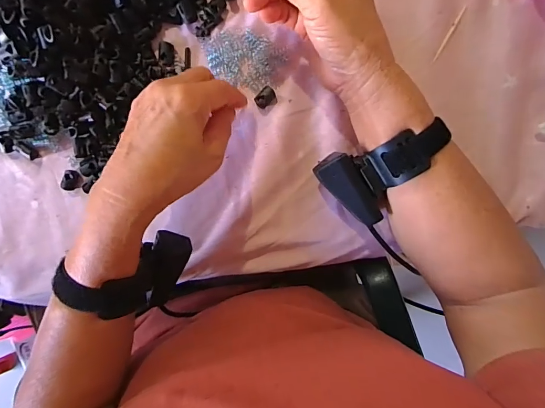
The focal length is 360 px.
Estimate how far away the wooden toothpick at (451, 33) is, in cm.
32.4
